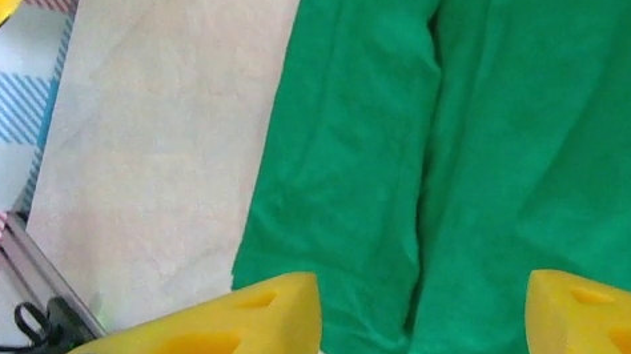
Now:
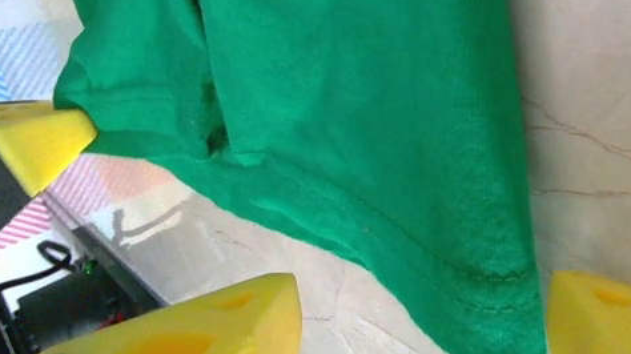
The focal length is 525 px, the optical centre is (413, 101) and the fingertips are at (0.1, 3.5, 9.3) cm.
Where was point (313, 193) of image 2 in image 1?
out of view
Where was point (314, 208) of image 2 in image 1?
out of view
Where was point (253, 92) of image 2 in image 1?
[448, 320]
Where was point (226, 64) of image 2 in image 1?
[438, 295]
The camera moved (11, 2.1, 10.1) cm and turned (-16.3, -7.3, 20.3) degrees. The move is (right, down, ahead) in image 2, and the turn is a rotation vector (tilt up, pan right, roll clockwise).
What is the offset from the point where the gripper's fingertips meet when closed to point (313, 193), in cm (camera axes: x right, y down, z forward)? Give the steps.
Same point in image 1: out of view, so can't triangulate
Estimated depth ~ 13.8 cm
Right of the camera = (x - centre x) * depth / focal length = (313 - 413) * 13.8 / 525 = -2.6 cm
Down from the camera = (y - centre y) * depth / focal length = (193 - 101) * 13.8 / 525 = 2.4 cm
Offset = (right, down, depth) - fingertips = (-2.6, 2.4, 13.8) - (0.1, 3.5, 9.3) = (-2.7, -1.1, 4.5) cm
Is that point where the fingertips would close? no
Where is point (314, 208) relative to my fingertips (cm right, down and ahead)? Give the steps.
Same point in image 1: out of view, so can't triangulate
Estimated depth ~ 13.9 cm
Right of the camera = (x - centre x) * depth / focal length = (314 - 413) * 13.9 / 525 = -2.6 cm
Down from the camera = (y - centre y) * depth / focal length = (208 - 101) * 13.9 / 525 = 2.8 cm
Offset = (right, down, depth) - fingertips = (-2.6, 2.8, 13.9) - (0.1, 3.5, 9.3) = (-2.7, -0.7, 4.6) cm
Is that point where the fingertips would close? no
